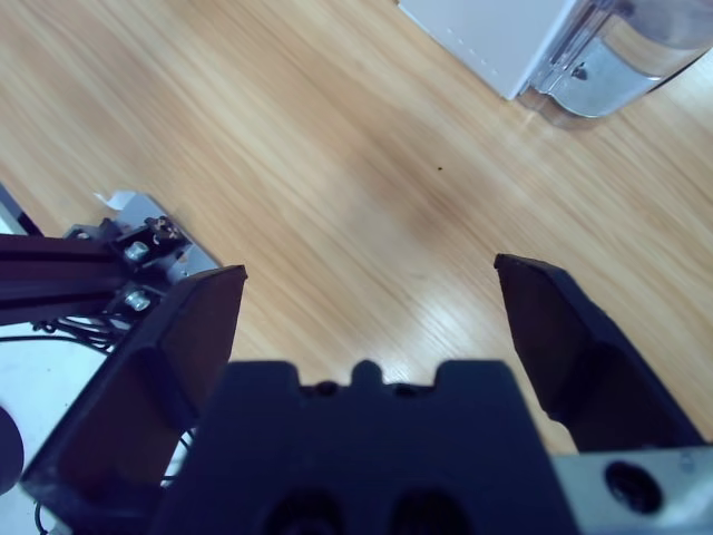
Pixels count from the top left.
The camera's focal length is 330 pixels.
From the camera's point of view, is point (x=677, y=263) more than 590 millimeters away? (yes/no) no
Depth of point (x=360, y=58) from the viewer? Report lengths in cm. 28.3 centimeters
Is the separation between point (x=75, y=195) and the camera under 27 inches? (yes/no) yes
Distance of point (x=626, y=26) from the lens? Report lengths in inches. 6.5 inches
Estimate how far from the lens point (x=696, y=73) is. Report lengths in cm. 25.3 centimeters
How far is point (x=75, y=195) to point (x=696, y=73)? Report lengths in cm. 56.3 centimeters
